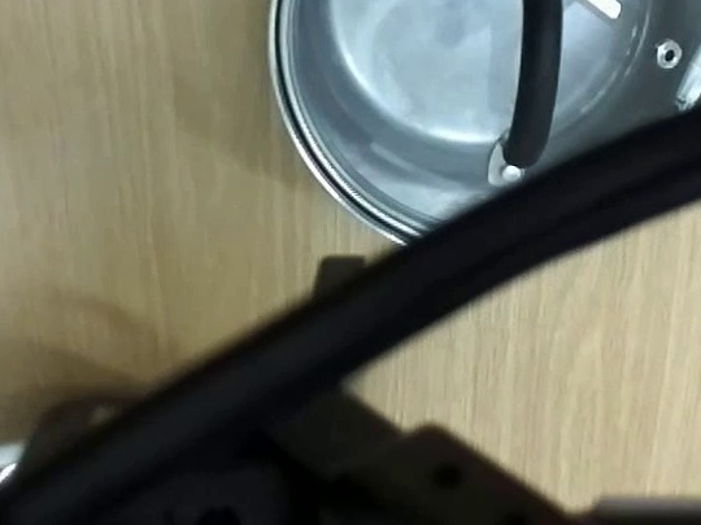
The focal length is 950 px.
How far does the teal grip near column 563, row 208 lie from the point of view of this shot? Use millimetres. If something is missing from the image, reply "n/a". n/a
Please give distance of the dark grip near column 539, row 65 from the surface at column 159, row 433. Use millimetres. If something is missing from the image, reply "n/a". About 211 millimetres.
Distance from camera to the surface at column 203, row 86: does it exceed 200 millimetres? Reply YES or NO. YES.
